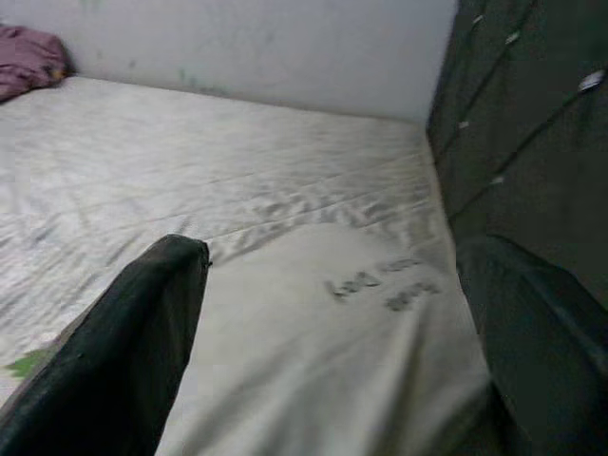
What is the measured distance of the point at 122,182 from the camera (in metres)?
0.83

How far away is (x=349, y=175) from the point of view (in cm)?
92.3

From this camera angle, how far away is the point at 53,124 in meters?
1.04

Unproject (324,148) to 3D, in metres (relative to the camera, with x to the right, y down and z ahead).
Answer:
(0.052, -0.199, 1.028)

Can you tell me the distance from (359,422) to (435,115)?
95.8 cm

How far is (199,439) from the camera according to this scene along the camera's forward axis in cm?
26.1

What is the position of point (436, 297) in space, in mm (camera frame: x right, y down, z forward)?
(142, 79, 419)

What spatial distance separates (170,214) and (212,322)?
0.46 meters

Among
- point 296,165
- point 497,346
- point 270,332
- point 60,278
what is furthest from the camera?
point 296,165

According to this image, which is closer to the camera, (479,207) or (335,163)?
(479,207)

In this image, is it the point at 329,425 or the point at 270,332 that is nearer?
the point at 329,425

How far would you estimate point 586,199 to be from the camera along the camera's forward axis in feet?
1.15

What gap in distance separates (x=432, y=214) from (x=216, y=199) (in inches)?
17.76

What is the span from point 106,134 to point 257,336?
0.89 m

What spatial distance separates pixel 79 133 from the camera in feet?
3.29

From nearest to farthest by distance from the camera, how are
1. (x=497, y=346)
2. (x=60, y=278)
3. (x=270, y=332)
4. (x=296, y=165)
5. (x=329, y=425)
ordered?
(x=497, y=346), (x=329, y=425), (x=270, y=332), (x=60, y=278), (x=296, y=165)

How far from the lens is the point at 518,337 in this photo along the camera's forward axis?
0.08 meters

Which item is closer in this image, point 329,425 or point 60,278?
point 329,425

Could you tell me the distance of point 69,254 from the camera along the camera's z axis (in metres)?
0.64

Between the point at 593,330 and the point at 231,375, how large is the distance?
276 mm

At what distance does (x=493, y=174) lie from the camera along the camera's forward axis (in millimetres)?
583

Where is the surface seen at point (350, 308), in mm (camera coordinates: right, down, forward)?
(43, 80, 371)
